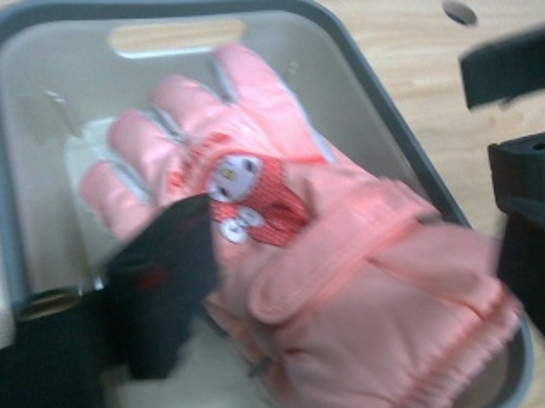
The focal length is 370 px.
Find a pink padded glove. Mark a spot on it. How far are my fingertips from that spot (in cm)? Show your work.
Where the fingertips would meet: at (354, 229), depth ≈ 11.4 cm
Pink padded glove: at (361, 299), depth ≈ 11.3 cm
Ahead = object depth − fingertip depth = 11.3 − 11.4 = -0.1 cm
Right of the fingertips ≈ 0.2 cm
Down from the fingertips ≈ 2.1 cm
Distance = √(ahead² + right² + down²) = √((-0.1)² + 0.2² + 2.1²) = 2.1 cm
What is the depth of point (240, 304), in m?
0.136
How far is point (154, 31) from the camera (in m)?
0.225
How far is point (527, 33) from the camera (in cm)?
14.6
